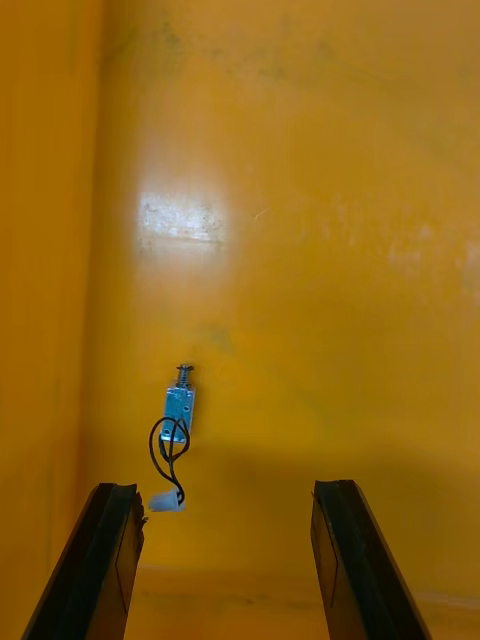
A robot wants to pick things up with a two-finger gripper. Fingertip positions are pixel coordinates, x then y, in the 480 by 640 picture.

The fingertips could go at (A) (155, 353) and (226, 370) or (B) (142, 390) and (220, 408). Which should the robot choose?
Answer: B

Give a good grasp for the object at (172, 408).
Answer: [[137, 399], [222, 416]]

